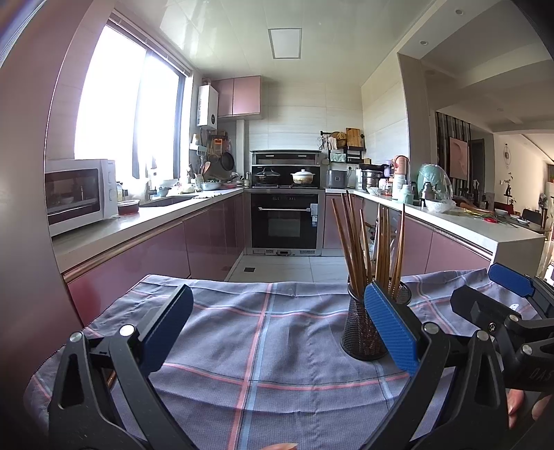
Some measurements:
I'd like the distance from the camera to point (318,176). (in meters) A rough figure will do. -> 2.67
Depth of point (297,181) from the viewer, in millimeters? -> 2514
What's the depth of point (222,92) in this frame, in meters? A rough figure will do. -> 2.40
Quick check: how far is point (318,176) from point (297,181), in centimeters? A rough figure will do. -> 35
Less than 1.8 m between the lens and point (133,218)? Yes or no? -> yes
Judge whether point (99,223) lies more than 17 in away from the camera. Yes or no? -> yes
